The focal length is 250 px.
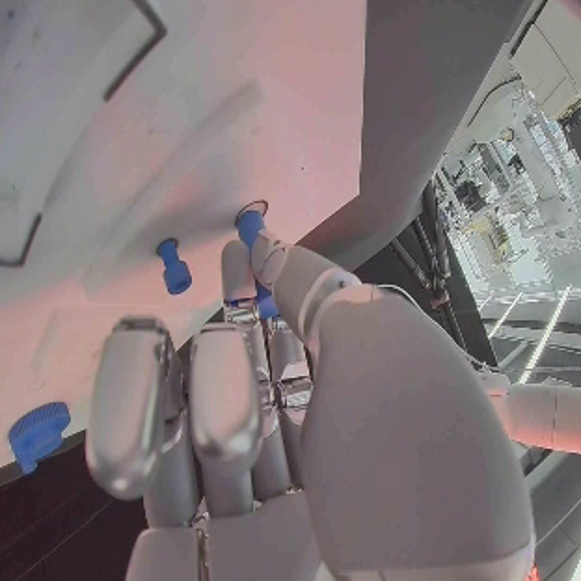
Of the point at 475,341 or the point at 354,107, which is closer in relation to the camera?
the point at 354,107

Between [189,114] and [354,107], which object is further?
[354,107]

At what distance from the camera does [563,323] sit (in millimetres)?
2283

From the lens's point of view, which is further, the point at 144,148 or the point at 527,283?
the point at 527,283

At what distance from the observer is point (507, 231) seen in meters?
2.329

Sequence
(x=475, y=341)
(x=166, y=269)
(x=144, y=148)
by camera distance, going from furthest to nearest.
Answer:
1. (x=475, y=341)
2. (x=166, y=269)
3. (x=144, y=148)

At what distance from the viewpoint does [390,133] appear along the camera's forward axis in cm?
17.5

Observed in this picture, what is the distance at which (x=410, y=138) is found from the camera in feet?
0.660

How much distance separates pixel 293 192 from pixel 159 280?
9.6cm

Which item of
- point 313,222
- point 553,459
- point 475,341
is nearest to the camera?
point 313,222

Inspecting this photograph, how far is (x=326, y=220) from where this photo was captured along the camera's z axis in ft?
0.827

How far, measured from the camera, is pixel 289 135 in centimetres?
12.2

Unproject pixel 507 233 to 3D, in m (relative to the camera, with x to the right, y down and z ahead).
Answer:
(2.582, -0.669, 2.314)

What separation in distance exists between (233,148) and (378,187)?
0.201 meters

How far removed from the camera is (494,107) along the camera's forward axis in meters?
1.314

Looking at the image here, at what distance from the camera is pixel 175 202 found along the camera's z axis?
4.25 inches

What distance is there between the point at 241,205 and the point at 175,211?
0.040 meters

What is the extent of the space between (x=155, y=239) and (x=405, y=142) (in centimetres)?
20.5

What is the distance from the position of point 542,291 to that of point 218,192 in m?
4.643

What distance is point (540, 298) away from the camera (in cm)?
269.4

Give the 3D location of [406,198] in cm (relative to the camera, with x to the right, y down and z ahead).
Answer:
(17.9, -12.3, 36.5)

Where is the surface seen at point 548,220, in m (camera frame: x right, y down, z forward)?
(2.686, -0.747, 1.754)

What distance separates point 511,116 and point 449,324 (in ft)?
6.761
